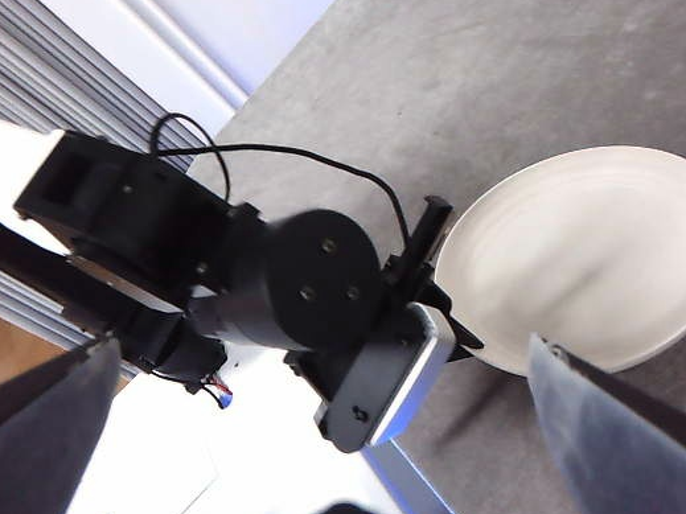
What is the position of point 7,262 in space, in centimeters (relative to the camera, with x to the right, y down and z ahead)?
(-26.6, 0.4, 47.3)

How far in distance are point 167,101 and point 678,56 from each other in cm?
130.4

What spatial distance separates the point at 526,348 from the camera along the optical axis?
1.441 ft

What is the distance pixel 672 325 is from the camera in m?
0.37

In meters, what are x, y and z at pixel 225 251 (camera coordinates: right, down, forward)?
(-0.053, -0.002, 0.266)

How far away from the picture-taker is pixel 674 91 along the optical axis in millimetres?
480

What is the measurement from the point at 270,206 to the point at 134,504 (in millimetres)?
359

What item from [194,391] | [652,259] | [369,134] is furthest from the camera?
[369,134]

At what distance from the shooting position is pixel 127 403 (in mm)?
706

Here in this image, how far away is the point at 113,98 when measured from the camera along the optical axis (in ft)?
4.86

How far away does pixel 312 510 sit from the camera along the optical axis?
1.585ft

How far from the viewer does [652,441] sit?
0.10 m

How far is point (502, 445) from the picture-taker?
419 millimetres

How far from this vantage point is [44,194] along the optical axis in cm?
25.1

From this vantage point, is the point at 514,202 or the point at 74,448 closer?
the point at 74,448

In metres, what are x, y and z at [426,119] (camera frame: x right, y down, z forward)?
(0.091, -0.151, 0.647)

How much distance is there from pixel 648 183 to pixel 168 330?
42.9 centimetres

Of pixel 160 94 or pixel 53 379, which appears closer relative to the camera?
pixel 53 379

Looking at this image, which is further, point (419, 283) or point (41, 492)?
point (419, 283)

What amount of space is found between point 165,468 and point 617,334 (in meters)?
0.45

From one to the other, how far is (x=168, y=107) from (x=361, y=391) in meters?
1.43

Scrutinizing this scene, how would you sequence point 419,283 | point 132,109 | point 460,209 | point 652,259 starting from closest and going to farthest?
point 419,283 → point 652,259 → point 460,209 → point 132,109

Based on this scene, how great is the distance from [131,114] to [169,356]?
1.12m
